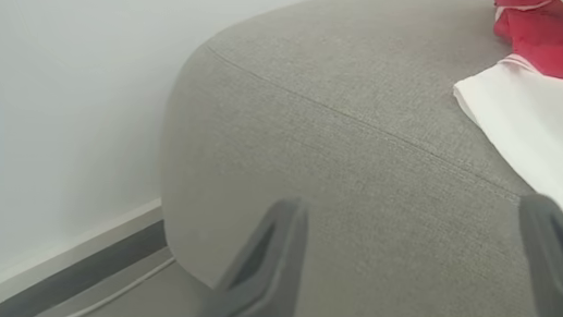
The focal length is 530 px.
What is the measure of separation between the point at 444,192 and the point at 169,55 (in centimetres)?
44.3

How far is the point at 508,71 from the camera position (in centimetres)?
35.9

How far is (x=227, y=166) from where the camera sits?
0.46 meters

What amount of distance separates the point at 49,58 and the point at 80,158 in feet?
0.41

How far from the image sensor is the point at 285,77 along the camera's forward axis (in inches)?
16.96

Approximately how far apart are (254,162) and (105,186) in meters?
0.33

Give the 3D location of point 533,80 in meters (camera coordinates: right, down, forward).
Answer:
(0.172, -0.056, 0.343)

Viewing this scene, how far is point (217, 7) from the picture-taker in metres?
0.69

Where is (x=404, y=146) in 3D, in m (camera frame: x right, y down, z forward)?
(0.082, -0.009, 0.353)

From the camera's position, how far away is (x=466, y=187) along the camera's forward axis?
0.32 m

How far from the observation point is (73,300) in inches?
27.40

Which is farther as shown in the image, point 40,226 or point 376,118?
point 40,226

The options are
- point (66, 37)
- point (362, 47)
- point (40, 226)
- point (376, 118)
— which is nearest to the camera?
point (376, 118)

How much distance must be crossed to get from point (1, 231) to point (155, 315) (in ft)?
0.60

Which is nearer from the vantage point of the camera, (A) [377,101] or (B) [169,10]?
(A) [377,101]

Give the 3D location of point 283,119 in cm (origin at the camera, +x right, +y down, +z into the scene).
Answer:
(0.3, -3.0, 41.5)

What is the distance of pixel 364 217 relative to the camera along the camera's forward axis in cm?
36.6

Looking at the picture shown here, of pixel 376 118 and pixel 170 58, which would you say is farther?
pixel 170 58

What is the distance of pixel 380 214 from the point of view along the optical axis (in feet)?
1.17

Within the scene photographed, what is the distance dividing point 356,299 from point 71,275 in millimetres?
442

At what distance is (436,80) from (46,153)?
17.03 inches

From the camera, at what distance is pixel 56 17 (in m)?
0.57

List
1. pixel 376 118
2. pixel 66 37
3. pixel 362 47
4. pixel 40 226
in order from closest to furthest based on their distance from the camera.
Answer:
pixel 376 118
pixel 362 47
pixel 66 37
pixel 40 226
